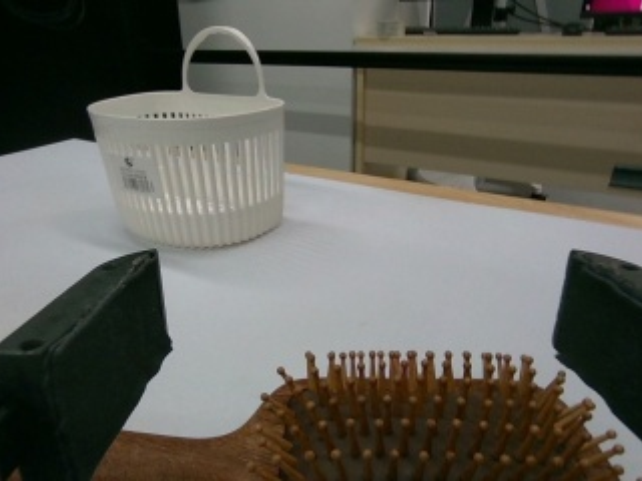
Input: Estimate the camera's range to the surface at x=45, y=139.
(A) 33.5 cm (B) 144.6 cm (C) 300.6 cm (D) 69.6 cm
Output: B
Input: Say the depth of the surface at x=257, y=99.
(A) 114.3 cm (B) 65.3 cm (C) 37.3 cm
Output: C
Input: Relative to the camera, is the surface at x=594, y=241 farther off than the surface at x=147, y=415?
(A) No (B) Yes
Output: B
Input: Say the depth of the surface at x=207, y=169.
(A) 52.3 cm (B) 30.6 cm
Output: B
